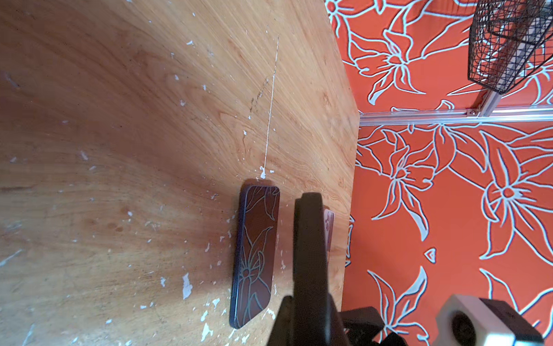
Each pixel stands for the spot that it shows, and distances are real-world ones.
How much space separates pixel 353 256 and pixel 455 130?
0.537 meters

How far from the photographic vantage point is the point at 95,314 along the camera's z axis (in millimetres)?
152

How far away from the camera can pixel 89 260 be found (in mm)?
148

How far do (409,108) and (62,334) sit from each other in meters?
0.917

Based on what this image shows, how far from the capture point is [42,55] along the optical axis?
0.128 m

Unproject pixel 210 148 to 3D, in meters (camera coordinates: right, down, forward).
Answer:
(-0.059, -0.021, 0.222)

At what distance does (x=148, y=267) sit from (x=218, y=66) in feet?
0.553

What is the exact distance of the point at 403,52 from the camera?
56.1cm

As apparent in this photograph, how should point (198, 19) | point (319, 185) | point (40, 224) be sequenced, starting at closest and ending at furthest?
point (40, 224)
point (198, 19)
point (319, 185)

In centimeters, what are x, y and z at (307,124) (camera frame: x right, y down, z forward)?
(5.9, -8.2, 41.4)

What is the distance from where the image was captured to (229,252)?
0.822 ft

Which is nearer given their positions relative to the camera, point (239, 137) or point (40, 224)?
point (40, 224)

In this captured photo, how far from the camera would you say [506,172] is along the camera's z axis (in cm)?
62.8

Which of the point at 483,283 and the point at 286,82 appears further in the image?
the point at 483,283

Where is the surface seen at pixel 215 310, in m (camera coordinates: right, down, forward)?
(-0.058, 0.126, 0.236)

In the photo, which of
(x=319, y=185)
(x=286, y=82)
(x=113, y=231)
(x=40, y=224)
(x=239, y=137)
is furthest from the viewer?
(x=319, y=185)

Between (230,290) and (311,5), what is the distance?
1.417 feet

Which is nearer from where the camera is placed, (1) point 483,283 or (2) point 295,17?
(2) point 295,17

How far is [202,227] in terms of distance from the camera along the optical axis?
0.218m

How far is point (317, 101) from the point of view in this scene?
0.446 m

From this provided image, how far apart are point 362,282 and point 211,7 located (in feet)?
2.639

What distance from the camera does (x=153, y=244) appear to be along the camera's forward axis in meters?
0.180

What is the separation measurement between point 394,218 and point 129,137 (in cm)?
79.2
